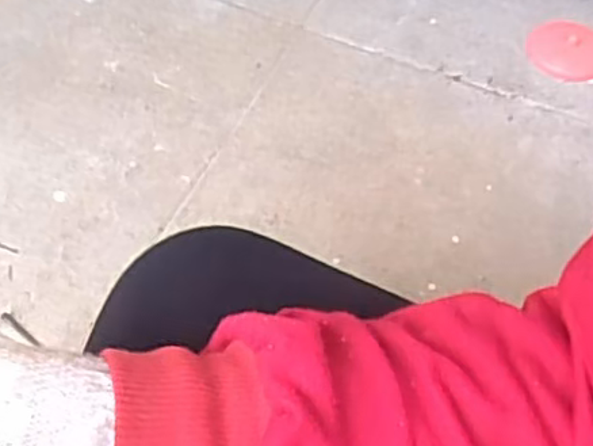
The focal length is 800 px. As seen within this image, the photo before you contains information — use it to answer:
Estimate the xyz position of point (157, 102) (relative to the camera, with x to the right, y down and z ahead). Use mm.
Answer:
(-121, -106, 697)

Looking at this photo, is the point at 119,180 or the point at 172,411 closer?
the point at 172,411

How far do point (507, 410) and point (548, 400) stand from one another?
0.019 meters

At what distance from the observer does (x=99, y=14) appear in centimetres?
75.4

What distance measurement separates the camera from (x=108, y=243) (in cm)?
62.1

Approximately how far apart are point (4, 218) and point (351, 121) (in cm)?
29.7

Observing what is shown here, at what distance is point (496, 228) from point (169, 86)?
307 mm

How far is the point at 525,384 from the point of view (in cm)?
30.8

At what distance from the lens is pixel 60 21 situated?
0.747 meters

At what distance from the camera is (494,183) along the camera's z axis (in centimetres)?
67.4

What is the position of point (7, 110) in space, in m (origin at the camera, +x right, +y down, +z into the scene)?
(-0.246, -0.096, 0.681)

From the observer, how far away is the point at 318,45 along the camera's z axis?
2.448 ft

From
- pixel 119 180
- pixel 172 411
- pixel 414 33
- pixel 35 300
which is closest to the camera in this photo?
pixel 172 411

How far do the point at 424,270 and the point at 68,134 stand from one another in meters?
0.315

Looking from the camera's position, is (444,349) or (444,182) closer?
(444,349)

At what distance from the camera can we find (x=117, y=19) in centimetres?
75.6

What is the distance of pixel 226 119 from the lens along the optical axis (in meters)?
0.692

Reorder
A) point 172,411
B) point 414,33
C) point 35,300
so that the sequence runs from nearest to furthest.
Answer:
point 172,411 → point 35,300 → point 414,33

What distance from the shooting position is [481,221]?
651 mm

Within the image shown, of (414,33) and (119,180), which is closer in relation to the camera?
(119,180)

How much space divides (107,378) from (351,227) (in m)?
0.390

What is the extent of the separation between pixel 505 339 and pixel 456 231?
0.326 meters

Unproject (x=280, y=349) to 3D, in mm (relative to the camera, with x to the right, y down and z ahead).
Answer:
(-5, 43, 281)
